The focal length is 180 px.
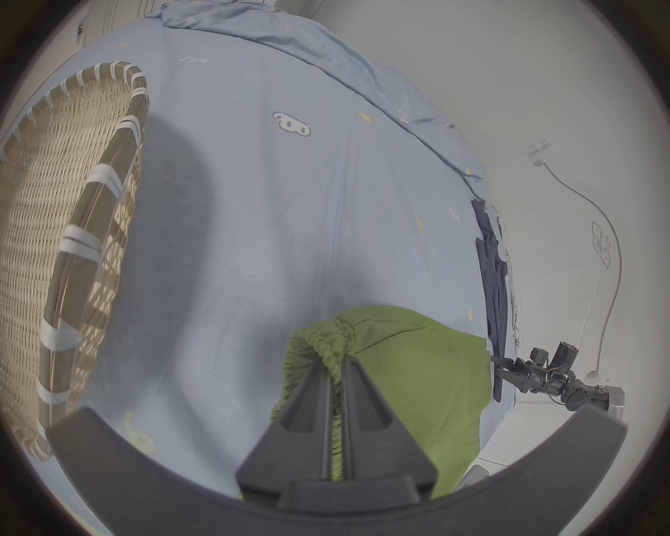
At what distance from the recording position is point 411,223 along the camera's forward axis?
0.263m

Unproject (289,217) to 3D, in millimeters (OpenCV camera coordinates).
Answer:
(-41, -45, 156)

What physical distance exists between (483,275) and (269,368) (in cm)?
56.3

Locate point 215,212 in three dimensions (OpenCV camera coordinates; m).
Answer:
(-0.094, -0.043, 0.122)

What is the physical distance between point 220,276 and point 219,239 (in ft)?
0.094

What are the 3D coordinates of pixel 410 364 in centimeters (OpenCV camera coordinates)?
(8.1, 10.5, 17.4)

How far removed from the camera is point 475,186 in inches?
22.97

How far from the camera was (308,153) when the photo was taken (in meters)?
0.186

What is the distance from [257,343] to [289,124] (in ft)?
0.790

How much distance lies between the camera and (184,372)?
87mm

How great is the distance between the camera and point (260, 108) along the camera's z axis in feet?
0.545

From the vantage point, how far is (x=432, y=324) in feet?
0.714

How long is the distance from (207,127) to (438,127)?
62.3 centimetres

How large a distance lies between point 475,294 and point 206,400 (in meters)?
0.503

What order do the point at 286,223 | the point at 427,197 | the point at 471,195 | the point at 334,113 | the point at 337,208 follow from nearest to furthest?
the point at 286,223 → the point at 337,208 → the point at 334,113 → the point at 427,197 → the point at 471,195

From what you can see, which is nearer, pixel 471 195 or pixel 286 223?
pixel 286 223

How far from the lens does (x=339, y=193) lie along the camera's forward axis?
195mm

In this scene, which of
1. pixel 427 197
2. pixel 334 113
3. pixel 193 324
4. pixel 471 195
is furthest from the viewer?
pixel 471 195

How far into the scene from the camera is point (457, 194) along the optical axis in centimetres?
46.3

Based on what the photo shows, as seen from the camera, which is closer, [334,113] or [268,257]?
[268,257]

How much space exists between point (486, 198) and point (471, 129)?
1.041 meters

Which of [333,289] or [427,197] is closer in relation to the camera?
[333,289]

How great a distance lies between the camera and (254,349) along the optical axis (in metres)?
0.116
